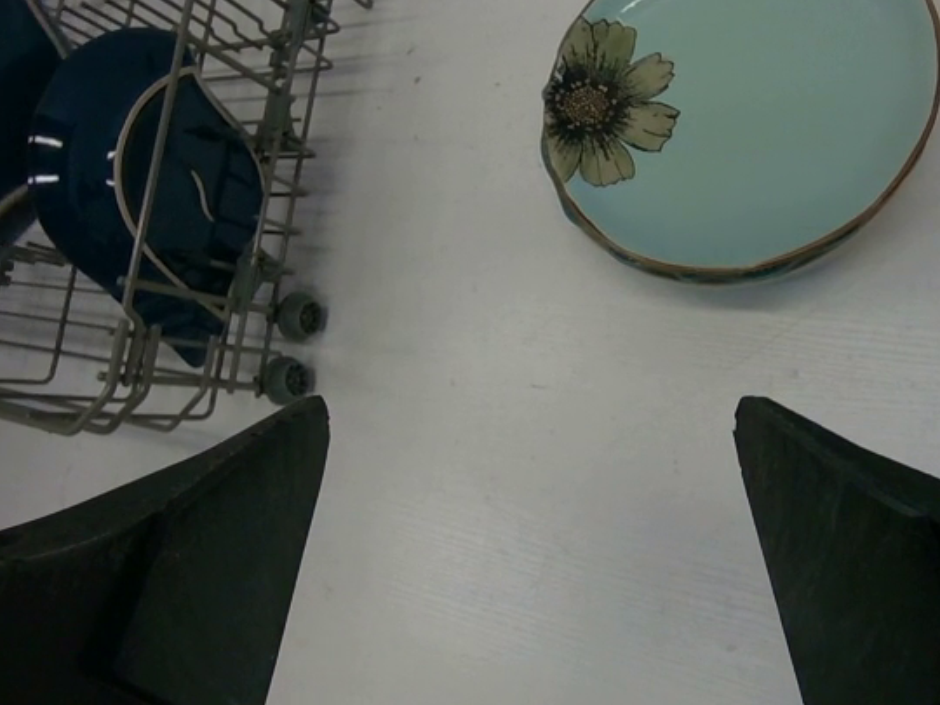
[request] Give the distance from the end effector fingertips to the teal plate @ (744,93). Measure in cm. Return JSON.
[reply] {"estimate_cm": 26.9}
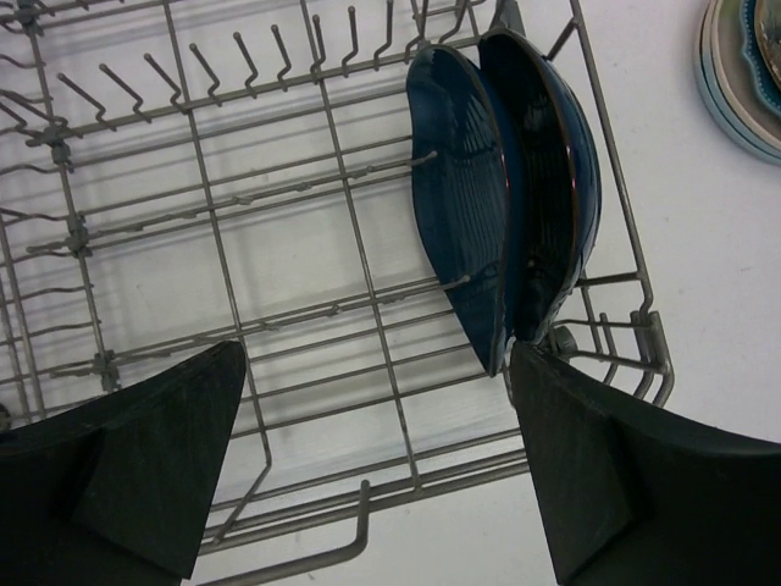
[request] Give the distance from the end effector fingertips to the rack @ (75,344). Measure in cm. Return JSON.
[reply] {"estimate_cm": 34.7}
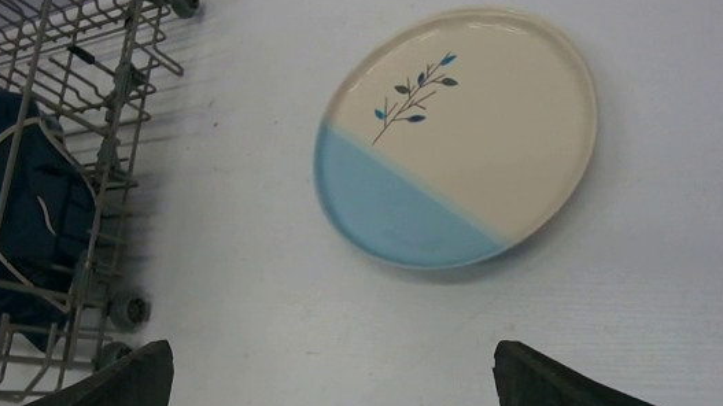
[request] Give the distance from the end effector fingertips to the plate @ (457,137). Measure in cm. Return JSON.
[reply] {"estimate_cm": 29.7}
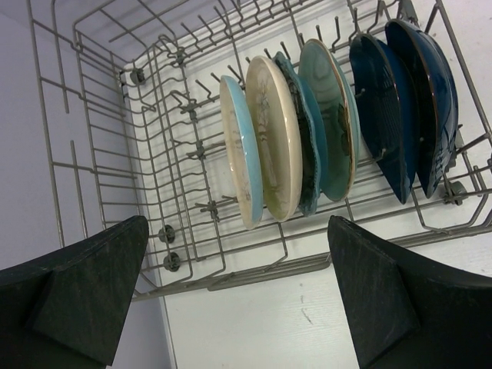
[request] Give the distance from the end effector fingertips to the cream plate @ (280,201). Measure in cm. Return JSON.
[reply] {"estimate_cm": 22.4}
